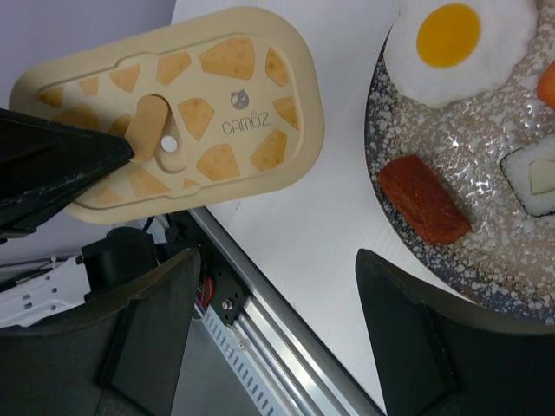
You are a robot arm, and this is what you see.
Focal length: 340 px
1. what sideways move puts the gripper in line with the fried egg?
It's 11.9 cm to the right.
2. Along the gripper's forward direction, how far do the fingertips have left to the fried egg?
Around 14.6 cm to go.
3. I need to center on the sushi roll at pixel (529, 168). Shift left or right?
right
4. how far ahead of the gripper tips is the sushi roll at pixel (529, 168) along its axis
Around 6.1 cm forward.
